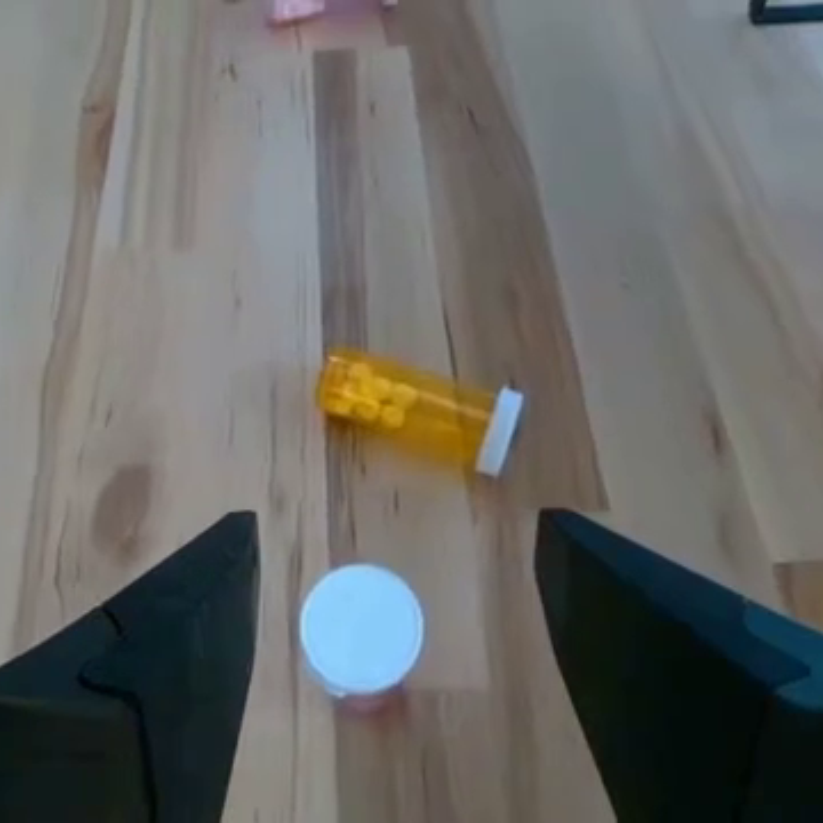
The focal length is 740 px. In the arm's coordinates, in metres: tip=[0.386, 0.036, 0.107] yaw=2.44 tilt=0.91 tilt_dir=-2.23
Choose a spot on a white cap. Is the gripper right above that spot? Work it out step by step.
White cap: pixel (362, 625)
Going straight down, the gripper lands at: (403, 635)
Offset right in the picture ≈ -0.008 m
Offset up in the picture ≈ 0.002 m
Picture right, in the arm's axes = (cos(yaw), sin(yaw)) = (cos(2.44), sin(2.44)) = (-0.764, 0.645)
Picture up, in the arm's axes = (-sin(yaw), cos(yaw)) = (-0.645, -0.764)
Move = offset right × picture right + offset up × picture up = -0.008 × (-0.764, 0.645) + 0.002 × (-0.645, -0.764) = (0.005, -0.007) m
Target = tip + move = (0.386, 0.036) + (0.005, -0.007) = (0.391, 0.029) m
Length of the move = √(0.005² + (-0.007)²) = 0.009 m
Lined up (within 0.02 m)? 0.009 < 0.02, so yes
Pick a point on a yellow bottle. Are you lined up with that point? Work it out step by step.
Yellow bottle: pixel (453, 421)
Going straight down, the gripper lands at: (403, 635)
Offset right in the picture ≈ 0.020 m
Offset up in the picture ≈ 0.077 m
Picture right, in the arm's axes = (cos(yaw), sin(yaw)) = (cos(2.44), sin(2.44)) = (-0.764, 0.645)
Picture up, in the arm's axes = (-sin(yaw), cos(yaw)) = (-0.645, -0.764)
Move = offset right × picture right + offset up × picture up = 0.020 × (-0.764, 0.645) + 0.077 × (-0.645, -0.764) = (-0.065, -0.046) m
Target = tip + move = (0.386, 0.036) + (-0.065, -0.046) = (0.321, -0.010) m
Length of the move = √((-0.065)² + (-0.046)²) = 0.080 m
Lined up (within 0.02 m)? 0.080 ≥ 0.02, so no
